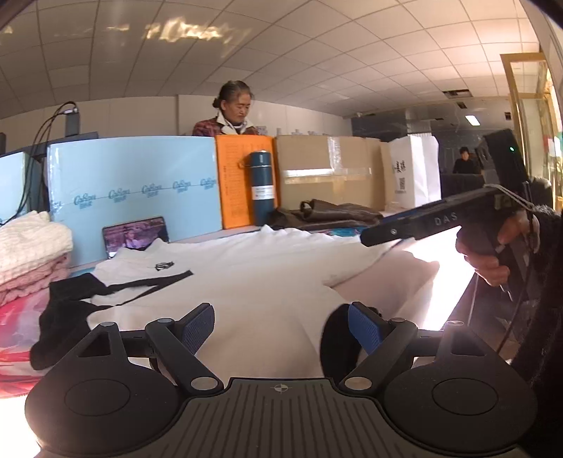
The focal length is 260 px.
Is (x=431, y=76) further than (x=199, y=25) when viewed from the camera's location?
Yes

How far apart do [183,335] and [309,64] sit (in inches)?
167.46

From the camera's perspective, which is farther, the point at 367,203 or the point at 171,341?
the point at 367,203

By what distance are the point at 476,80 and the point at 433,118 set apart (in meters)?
1.844

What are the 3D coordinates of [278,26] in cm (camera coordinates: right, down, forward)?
(-4.9, -249.8, 227.7)

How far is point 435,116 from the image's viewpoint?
4614 millimetres

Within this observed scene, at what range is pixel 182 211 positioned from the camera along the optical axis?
0.640 m

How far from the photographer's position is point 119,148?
0.484m

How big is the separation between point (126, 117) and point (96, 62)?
138.3cm

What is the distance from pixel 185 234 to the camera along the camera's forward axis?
65.1 centimetres

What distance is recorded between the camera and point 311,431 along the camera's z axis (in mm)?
44

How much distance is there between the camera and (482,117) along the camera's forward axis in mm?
3964

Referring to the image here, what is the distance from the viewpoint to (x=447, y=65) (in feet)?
8.739

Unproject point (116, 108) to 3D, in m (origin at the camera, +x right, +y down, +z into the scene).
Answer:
(-2.706, -2.170, 3.219)

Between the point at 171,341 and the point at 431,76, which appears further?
the point at 431,76

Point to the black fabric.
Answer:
(67,317)

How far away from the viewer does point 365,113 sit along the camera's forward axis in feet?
18.449

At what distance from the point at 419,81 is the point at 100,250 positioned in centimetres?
497.0
